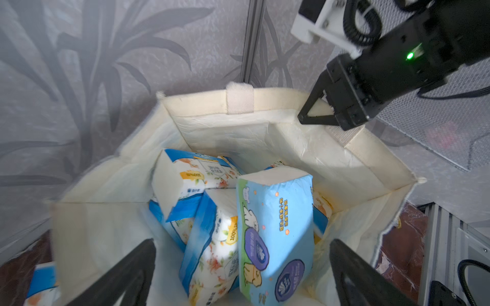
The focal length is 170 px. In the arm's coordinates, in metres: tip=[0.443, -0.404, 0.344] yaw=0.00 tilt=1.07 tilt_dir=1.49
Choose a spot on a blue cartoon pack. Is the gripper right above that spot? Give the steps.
Blue cartoon pack: at (276, 233)
Going straight down, the gripper lands at: (226, 265)
Offset right in the image ≈ 0.045 m
Offset up in the image ≈ 0.023 m
Image right, in the arm's axes = (cos(yaw), sin(yaw)) = (cos(0.00), sin(0.00)) = (1.000, 0.000)
Image up, in the arm's axes = (-sin(yaw), cos(yaw)) = (0.000, 1.000)
Move = offset right · image right + offset up · image up = 0.045 · (1.000, 0.000) + 0.023 · (0.000, 1.000) = (0.045, 0.023) m
Target = tip + move = (0.443, -0.404) + (0.045, 0.023) = (0.488, -0.381) m
Distance to move = √(0.045² + 0.023²) = 0.051 m
Lined up (within 0.02 m)? 0.051 ≥ 0.02, so no
